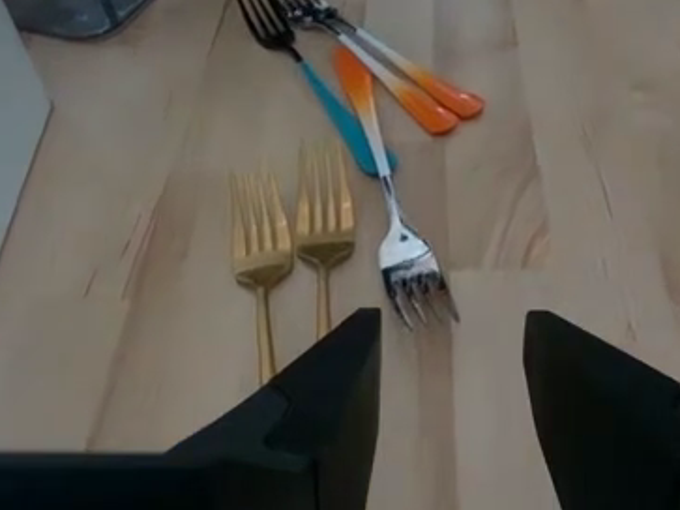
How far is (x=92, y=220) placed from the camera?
11.96 inches

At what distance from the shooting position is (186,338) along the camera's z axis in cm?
26.1

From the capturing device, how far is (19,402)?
253mm

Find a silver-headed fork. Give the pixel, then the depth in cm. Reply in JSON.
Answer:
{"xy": [411, 278], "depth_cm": 26.2}

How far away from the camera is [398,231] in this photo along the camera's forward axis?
27.6cm

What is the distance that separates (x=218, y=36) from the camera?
1.239ft

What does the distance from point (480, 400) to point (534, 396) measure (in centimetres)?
13.9

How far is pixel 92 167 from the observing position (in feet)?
1.063

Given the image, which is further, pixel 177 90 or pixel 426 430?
pixel 177 90

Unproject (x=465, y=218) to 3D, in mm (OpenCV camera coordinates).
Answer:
(59, -17, 280)

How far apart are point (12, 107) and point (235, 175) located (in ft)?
0.366

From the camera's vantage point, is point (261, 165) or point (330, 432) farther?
point (261, 165)

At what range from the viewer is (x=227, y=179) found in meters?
0.309

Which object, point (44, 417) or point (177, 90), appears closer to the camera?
point (44, 417)

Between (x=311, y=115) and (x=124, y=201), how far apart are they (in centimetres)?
10.5

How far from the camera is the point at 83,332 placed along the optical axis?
26.8 centimetres

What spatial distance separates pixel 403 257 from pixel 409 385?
0.058 metres

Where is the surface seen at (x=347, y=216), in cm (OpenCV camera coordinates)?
(0.4, -1.8, 28.4)
